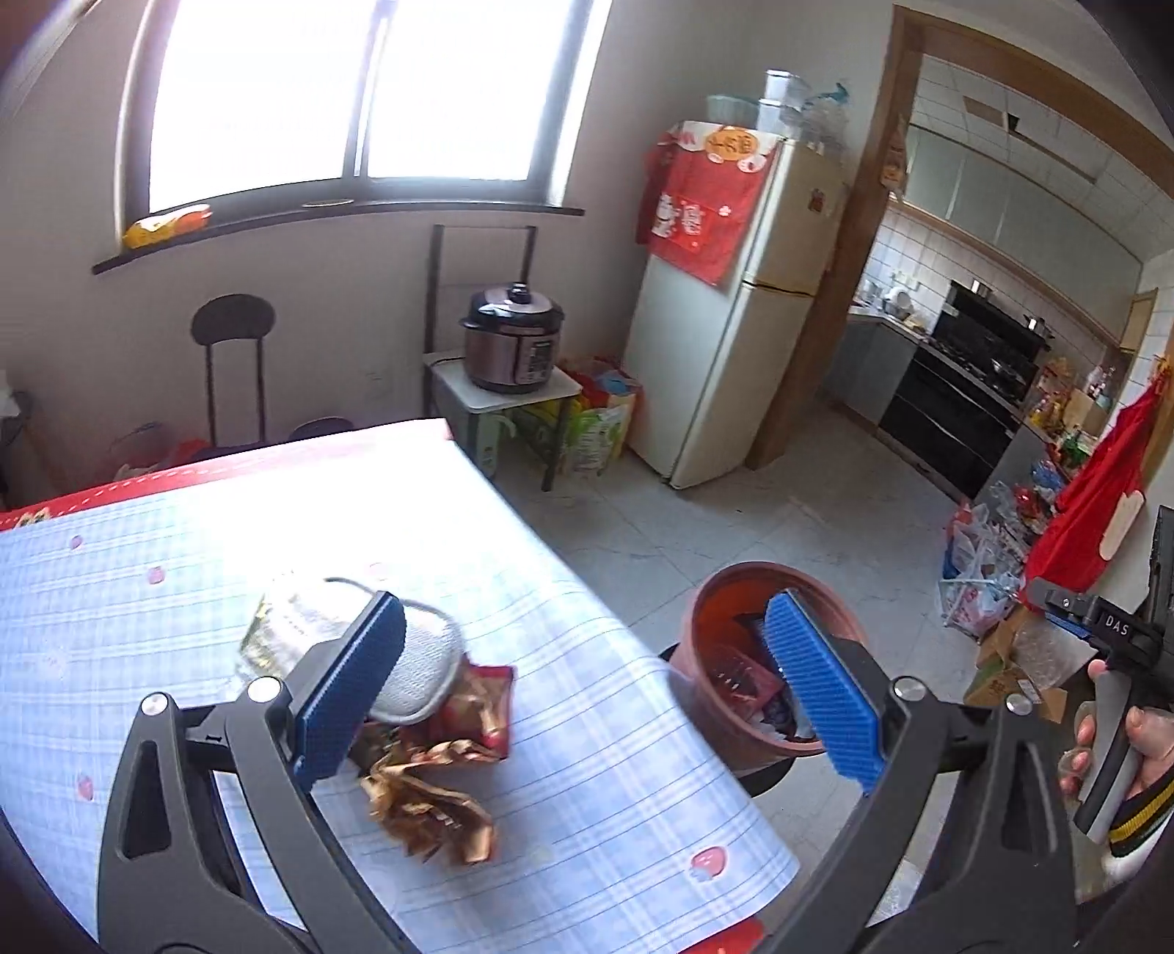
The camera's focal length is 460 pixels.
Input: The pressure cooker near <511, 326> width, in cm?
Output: 25.9
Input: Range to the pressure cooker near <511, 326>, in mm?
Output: 1119
